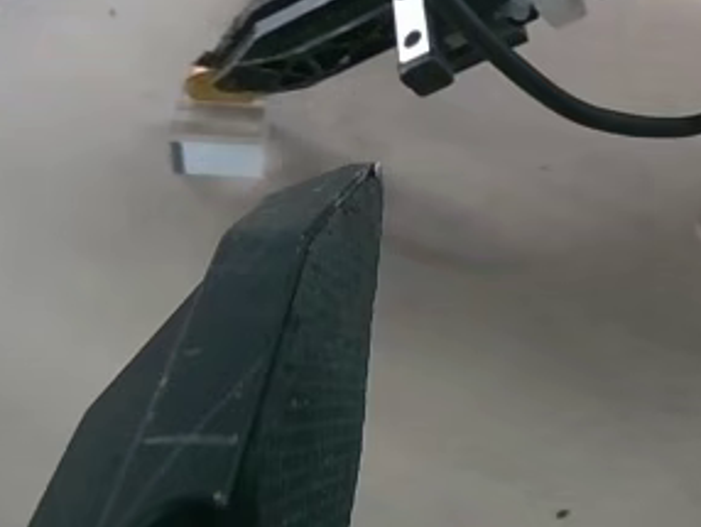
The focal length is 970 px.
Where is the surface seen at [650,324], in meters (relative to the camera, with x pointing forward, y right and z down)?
(0.287, 0.090, 0.019)

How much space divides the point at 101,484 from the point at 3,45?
329mm

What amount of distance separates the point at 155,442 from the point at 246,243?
0.019 metres

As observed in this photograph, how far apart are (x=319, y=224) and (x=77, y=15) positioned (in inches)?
12.78

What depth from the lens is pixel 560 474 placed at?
0.258 meters

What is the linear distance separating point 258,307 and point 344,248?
0.053 ft

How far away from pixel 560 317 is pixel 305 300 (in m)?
0.224

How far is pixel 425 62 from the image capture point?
0.253 meters

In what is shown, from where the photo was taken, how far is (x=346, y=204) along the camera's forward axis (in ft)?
0.292

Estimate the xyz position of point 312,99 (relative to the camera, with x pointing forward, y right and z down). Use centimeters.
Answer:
(35.0, -1.3, -5.9)

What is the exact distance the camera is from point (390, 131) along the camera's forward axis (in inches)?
13.38

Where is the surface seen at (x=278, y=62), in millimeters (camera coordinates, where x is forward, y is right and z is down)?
(302, -22, -63)

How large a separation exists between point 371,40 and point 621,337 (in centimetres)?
11.7

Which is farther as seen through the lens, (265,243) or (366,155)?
(366,155)

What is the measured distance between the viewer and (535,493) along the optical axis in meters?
0.255

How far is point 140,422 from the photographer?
2.69 inches

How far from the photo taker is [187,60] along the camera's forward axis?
0.362 m

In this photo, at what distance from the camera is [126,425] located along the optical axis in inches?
2.71

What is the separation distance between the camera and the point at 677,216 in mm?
315
